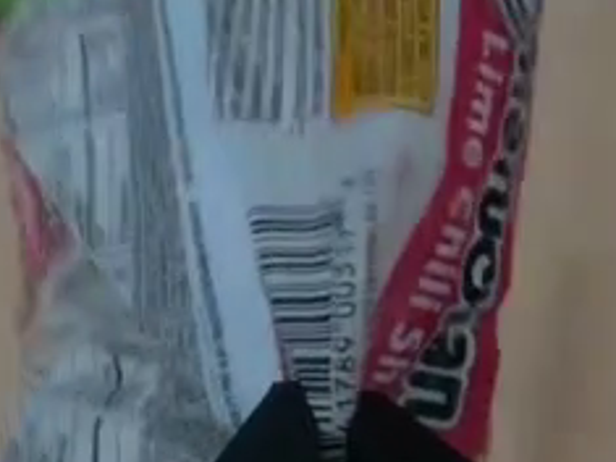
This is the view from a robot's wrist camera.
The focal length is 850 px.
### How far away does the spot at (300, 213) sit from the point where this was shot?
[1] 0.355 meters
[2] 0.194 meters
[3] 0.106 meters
[3] 0.106 meters

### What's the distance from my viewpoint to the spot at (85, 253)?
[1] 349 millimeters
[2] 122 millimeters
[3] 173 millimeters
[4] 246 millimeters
[2] 122 millimeters

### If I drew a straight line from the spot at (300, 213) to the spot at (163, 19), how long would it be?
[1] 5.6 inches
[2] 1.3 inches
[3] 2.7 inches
[2] 1.3 inches

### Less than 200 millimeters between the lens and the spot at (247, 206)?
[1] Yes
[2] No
[1] Yes

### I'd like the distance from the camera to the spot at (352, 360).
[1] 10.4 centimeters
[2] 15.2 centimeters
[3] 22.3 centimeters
[1] 10.4 centimeters

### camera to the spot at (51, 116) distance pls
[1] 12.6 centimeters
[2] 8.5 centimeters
[1] 12.6 centimeters

